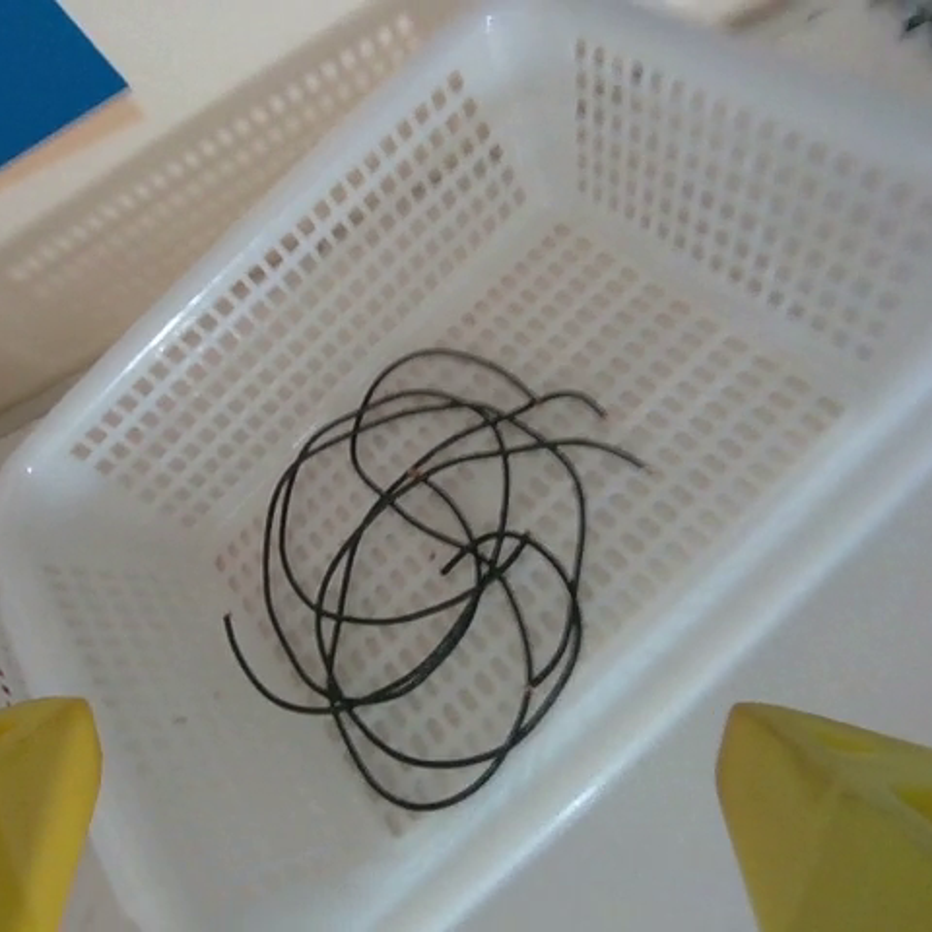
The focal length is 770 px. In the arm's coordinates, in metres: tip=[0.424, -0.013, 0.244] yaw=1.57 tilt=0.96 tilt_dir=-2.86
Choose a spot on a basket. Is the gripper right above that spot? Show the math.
Basket: at (604, 199)
Where the gripper would land: (588, 785)
Offset right in the image ≈ 0.020 m
Offset up in the image ≈ 0.268 m
Image right, in the arm's axes = (cos(yaw), sin(yaw)) = (cos(1.57), sin(1.57)) = (0.001, 1.000)
Image up, in the arm's axes = (-sin(yaw), cos(yaw)) = (-1.000, 0.001)
Move = offset right × image right + offset up × image up = 0.020 × (0.001, 1.000) + 0.268 × (-1.000, 0.001) = (-0.268, 0.020) m
Goal = tip + move = (0.424, -0.013) + (-0.268, 0.020) = (0.156, 0.007) m
Distance to move = √((-0.268)² + 0.020²) = 0.269 m
Lined up (within 0.02 m)? 0.269 ≥ 0.02, so no
